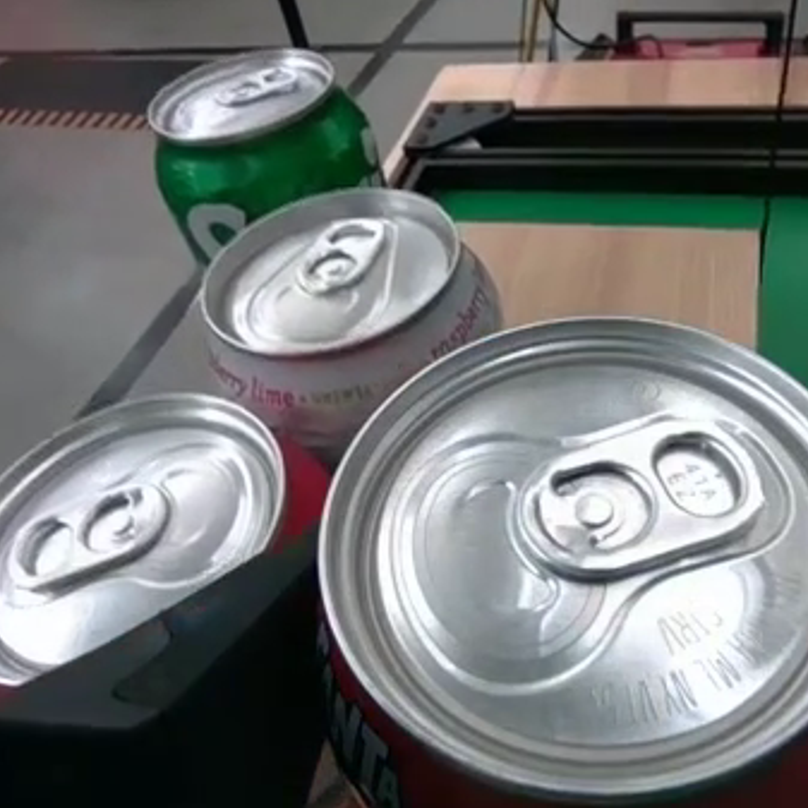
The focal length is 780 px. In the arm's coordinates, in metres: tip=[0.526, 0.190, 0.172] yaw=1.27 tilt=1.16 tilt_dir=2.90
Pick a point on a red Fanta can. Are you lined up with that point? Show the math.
Red Fanta can: pixel (610, 555)
Spot straight below the gripper: (591, 552)
Offset right in the image ≈ 0.002 m
Offset up in the image ≈ -0.024 m
Image right, in the arm's axes = (cos(yaw), sin(yaw)) = (cos(1.27), sin(1.27)) = (0.296, 0.955)
Image up, in the arm's axes = (-sin(yaw), cos(yaw)) = (-0.955, 0.296)
Move = offset right · image right + offset up · image up = 0.002 · (0.296, 0.955) + (-0.024) · (-0.955, 0.296) = (0.024, -0.005) m
Goal = tip + move = (0.526, 0.190) + (0.024, -0.005) = (0.550, 0.185) m
Length of the move = √(0.024² + (-0.005)²) = 0.025 m
Lined up (within 0.02 m)? 0.025 ≥ 0.02, so no
